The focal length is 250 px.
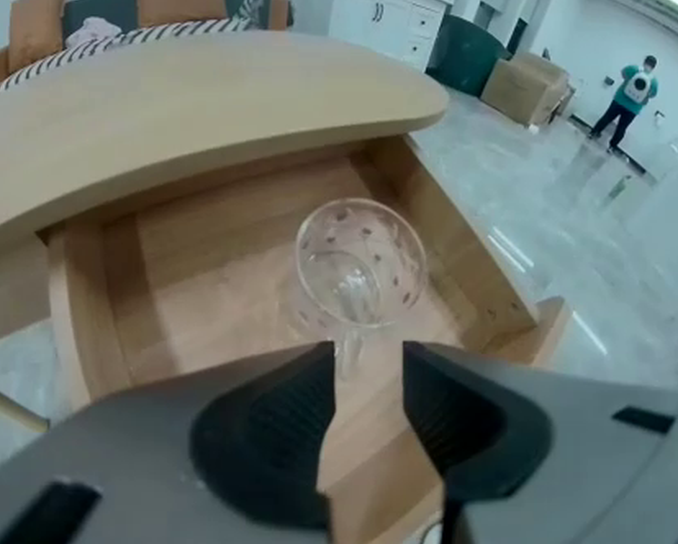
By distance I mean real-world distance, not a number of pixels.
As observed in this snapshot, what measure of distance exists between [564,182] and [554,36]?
4167mm

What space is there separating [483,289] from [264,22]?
1.491 metres

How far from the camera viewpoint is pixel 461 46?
152.5 cm

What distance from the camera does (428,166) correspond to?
237mm

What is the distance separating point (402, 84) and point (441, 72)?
2.626m

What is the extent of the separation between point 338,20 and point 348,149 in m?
1.569

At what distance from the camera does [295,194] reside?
26.3 cm

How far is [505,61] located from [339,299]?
2802 mm

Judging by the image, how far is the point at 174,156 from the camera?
123mm

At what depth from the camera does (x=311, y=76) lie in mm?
224

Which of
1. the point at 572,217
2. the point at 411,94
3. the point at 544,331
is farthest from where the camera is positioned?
the point at 572,217

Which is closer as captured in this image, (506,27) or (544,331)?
(544,331)

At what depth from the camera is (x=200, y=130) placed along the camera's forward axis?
0.140 meters

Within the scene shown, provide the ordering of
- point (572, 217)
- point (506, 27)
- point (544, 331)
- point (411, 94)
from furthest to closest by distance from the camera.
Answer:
point (506, 27) > point (572, 217) > point (411, 94) > point (544, 331)

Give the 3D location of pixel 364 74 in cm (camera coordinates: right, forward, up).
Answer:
(2.6, 25.2, 25.0)

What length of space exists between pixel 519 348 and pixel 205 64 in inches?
18.07

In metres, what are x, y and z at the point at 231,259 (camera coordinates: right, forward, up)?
(-0.099, 0.225, 0.009)

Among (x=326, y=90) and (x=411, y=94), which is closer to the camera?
(x=326, y=90)

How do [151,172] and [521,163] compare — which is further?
[521,163]

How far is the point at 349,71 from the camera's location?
0.254 meters

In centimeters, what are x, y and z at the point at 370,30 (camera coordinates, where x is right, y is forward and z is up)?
(16.5, 116.8, 160.5)

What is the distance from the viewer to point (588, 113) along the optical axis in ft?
8.927

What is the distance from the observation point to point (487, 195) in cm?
90.7
